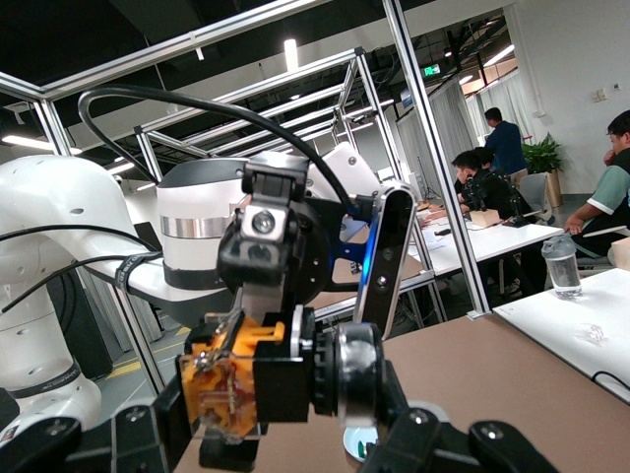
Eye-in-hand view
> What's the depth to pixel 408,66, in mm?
Roughly 1213 mm from the viewpoint.
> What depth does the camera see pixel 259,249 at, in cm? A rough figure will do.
Depth: 14 cm.
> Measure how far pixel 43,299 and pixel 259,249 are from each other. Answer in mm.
Somewhere around 605 mm.
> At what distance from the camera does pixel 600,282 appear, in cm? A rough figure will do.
About 126 cm from the camera.
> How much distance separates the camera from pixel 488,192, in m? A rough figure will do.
I'd estimate 2.58 m.
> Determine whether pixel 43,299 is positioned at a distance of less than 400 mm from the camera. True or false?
False.
